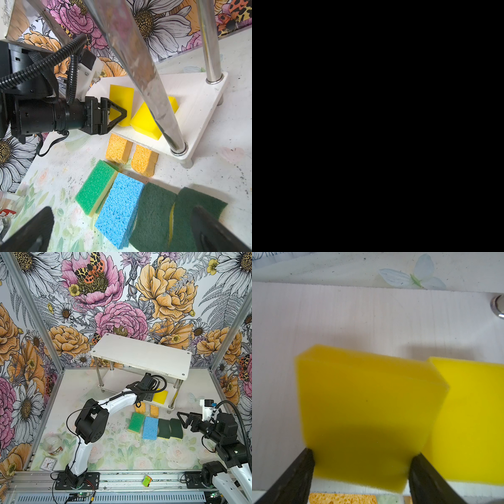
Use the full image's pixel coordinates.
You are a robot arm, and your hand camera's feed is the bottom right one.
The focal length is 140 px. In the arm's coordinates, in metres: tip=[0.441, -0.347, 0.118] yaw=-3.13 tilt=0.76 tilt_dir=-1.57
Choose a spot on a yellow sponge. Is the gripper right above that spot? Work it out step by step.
Yellow sponge: pixel (367, 404)
Going straight down, the gripper lands at: (360, 455)
Gap right in the picture ≈ 0.003 m
Gap up in the picture ≈ 0.027 m
Picture right, in the arm's axes = (cos(yaw), sin(yaw)) = (cos(-3.13), sin(-3.13)) = (-1.000, -0.012)
Picture up, in the arm's axes = (-sin(yaw), cos(yaw)) = (0.012, -1.000)
Move = gap right * picture right + gap up * picture up = 0.003 * (-1.000, -0.012) + 0.027 * (0.012, -1.000) = (-0.003, -0.027) m
Target = tip + move = (0.441, -0.347) + (-0.003, -0.027) = (0.438, -0.374) m
Length of the move = sqrt((-0.003)^2 + (-0.027)^2) = 0.027 m
Lined up (within 0.02 m)? 0.027 >= 0.02, so no
